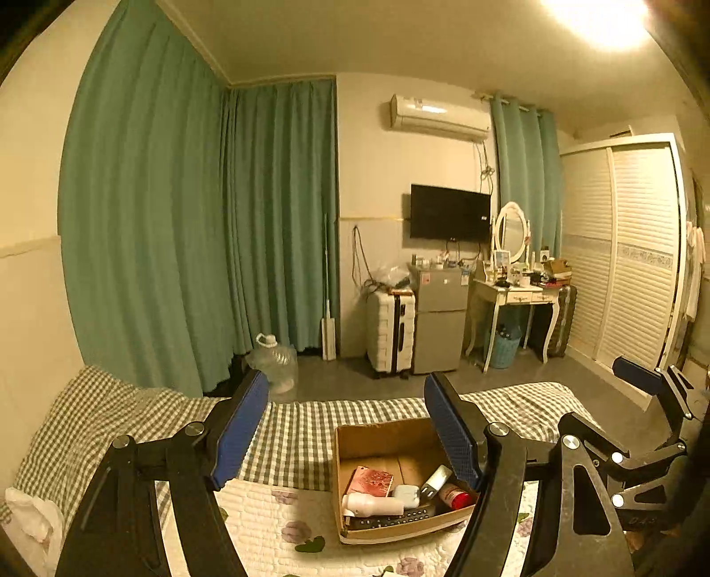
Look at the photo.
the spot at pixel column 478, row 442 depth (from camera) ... 69 millimetres.
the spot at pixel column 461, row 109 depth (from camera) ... 1653 millimetres.
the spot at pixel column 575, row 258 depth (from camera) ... 1863 millimetres.
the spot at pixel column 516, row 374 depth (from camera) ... 1830 millimetres.
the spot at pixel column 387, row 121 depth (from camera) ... 1841 millimetres.
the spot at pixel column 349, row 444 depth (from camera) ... 435 millimetres.
